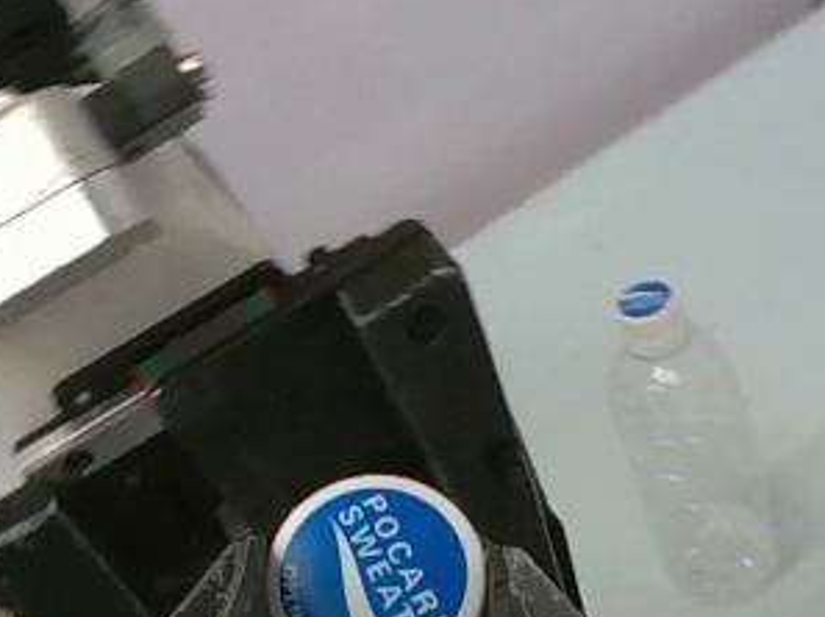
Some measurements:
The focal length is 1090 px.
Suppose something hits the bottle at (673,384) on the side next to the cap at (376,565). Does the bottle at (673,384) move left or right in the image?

right

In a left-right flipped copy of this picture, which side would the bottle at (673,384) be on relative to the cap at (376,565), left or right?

left

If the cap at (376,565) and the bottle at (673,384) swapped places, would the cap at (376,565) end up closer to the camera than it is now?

no

